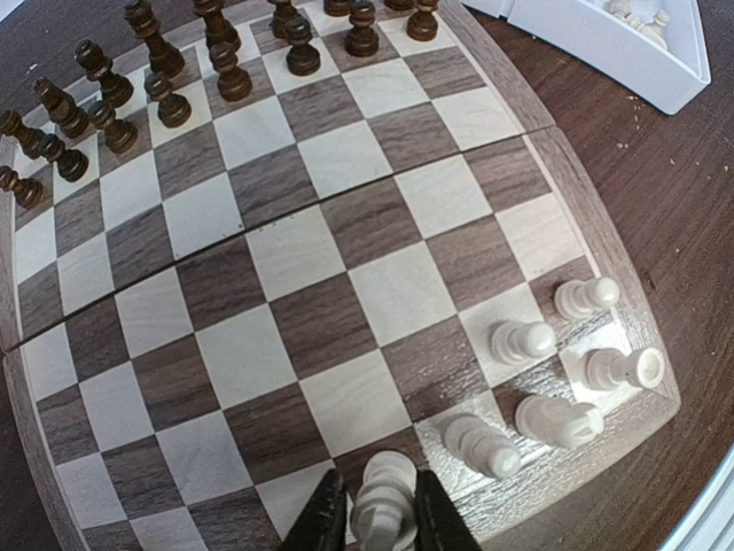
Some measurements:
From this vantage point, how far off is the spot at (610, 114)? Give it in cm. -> about 19.1 cm
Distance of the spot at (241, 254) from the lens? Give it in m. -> about 0.137 m
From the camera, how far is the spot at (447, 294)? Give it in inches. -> about 5.4 in
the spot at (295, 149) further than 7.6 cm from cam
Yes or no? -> yes
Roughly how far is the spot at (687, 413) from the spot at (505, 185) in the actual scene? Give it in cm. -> about 15.9 cm
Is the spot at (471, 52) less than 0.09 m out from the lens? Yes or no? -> no
